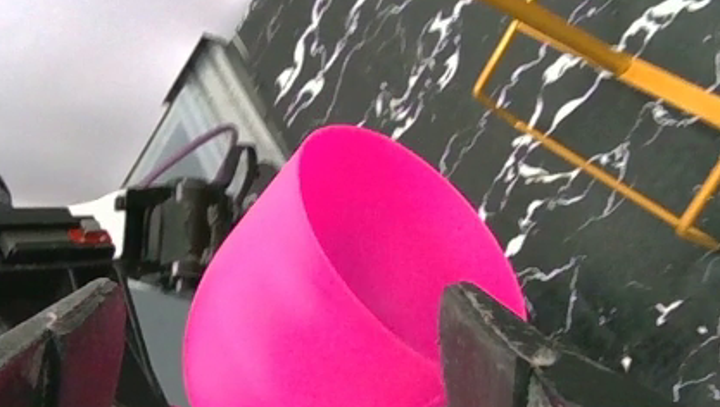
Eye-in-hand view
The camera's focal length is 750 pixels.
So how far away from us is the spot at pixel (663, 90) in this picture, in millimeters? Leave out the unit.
361
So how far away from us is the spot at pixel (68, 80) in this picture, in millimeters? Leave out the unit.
753
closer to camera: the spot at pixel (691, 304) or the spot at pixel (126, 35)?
spot at pixel (691, 304)
